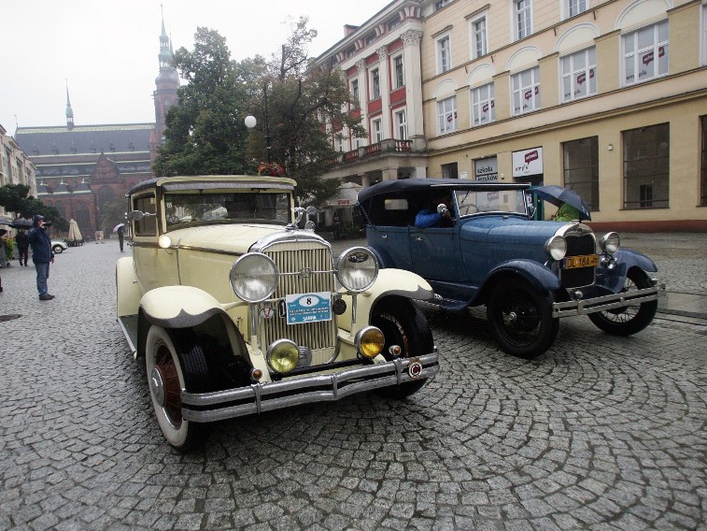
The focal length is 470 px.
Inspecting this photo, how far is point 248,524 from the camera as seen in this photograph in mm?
2274

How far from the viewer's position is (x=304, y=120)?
68.8 ft

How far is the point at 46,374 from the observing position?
15.2ft

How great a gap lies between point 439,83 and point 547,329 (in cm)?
2455

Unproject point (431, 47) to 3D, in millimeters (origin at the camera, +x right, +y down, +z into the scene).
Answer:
(4388, -12253, 26327)

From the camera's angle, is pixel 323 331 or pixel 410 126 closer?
pixel 323 331

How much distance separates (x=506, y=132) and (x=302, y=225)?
2058 cm

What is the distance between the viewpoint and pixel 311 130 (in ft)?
69.6

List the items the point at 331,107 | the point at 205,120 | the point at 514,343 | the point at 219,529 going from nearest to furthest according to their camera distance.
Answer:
the point at 219,529, the point at 514,343, the point at 331,107, the point at 205,120

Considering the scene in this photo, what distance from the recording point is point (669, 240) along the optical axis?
47.8ft

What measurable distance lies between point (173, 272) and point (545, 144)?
814 inches

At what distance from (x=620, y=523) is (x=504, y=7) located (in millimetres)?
24582

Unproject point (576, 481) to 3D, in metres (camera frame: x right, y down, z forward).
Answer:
(1.22, 1.18, 2.59)

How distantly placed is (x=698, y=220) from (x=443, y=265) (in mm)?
15039

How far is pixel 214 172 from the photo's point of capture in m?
26.6

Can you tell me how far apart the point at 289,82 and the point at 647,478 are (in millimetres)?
20212

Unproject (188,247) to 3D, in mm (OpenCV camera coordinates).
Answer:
(-1455, -161, 4044)

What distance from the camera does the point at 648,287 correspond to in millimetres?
5144

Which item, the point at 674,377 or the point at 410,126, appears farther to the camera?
the point at 410,126

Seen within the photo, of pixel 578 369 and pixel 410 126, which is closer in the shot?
pixel 578 369

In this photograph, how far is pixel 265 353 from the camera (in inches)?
119

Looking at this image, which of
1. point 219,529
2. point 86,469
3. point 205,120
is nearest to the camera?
point 219,529

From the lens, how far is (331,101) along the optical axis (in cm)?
2108
